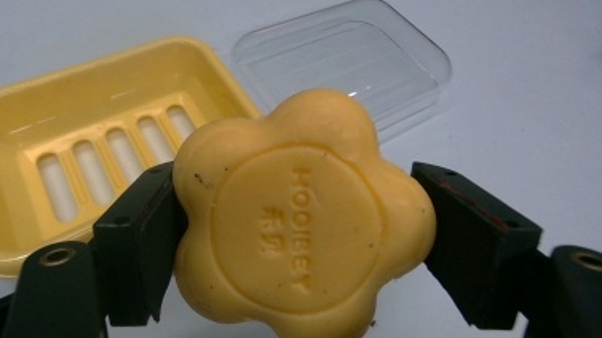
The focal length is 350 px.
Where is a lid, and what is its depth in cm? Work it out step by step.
Pixel: (352, 48)
Edges: (243, 37), (443, 85)
Apparent size = sqrt((443 - 243)^2 + (85 - 37)^2) = 206 px
Physical size: about 14.6 cm
Distance from the camera = focal length * physical size / apparent size = 350 * 14.6 / 206 = 24.8 cm
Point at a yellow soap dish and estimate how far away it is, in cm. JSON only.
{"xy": [53, 139], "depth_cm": 17.9}
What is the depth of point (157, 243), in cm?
7.4
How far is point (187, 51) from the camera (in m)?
0.191
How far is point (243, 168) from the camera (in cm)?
7.1
